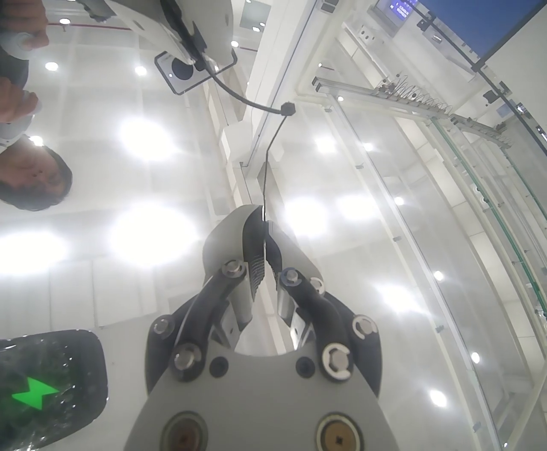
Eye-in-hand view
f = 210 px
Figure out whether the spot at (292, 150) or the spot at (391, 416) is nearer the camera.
The spot at (391, 416), by the look of it.
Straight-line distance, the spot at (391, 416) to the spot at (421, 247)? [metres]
Roughly 3.12 metres.
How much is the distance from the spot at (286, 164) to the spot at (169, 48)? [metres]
They're about 5.47 metres apart.
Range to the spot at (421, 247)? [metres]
3.79 metres from the camera.
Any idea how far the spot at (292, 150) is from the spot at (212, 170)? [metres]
The distance is about 2.35 metres.
